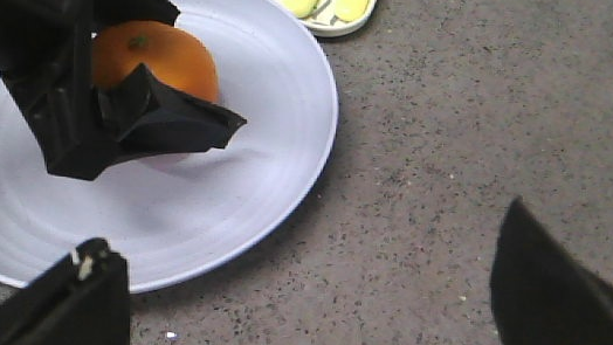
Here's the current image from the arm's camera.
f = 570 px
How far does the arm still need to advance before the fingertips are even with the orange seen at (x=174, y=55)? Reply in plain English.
185 millimetres along the approach axis.
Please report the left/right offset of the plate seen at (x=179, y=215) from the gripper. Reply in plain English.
I'd say 64 millimetres left.
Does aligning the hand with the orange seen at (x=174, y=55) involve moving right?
no
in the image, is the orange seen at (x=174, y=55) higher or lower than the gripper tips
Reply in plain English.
The orange seen at (x=174, y=55) is higher in the image.
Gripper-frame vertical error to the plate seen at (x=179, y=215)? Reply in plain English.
You'd move 82 millimetres down.
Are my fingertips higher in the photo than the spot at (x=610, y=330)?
Yes.
